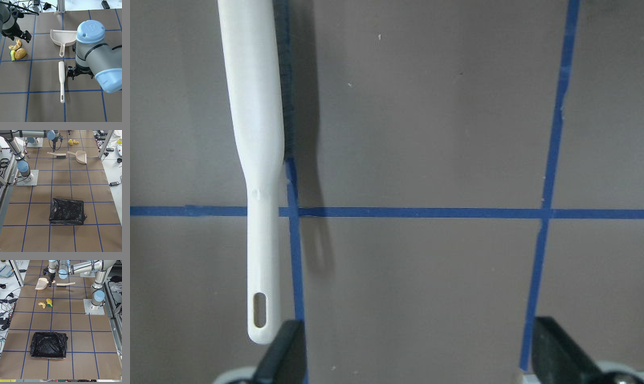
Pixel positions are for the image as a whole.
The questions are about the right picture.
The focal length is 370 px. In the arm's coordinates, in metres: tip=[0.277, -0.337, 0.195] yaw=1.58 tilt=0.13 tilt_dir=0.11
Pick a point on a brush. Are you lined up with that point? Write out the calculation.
Brush: at (259, 159)
Where the gripper would land: (398, 206)
Offset right in the image: about -0.109 m
Offset up in the image: about 0.055 m
Image right, in the arm's axes = (cos(yaw), sin(yaw)) = (cos(1.58), sin(1.58)) = (-0.009, 1.000)
Image up, in the arm's axes = (-sin(yaw), cos(yaw)) = (-1.000, -0.009)
Move = offset right * image right + offset up * image up = -0.109 * (-0.009, 1.000) + 0.055 * (-1.000, -0.009) = (-0.054, -0.109) m
Target = tip + move = (0.277, -0.337) + (-0.054, -0.109) = (0.223, -0.446) m
Distance to move = sqrt((-0.054)^2 + (-0.109)^2) = 0.122 m
Lined up (within 0.02 m)? 0.122 >= 0.02, so no
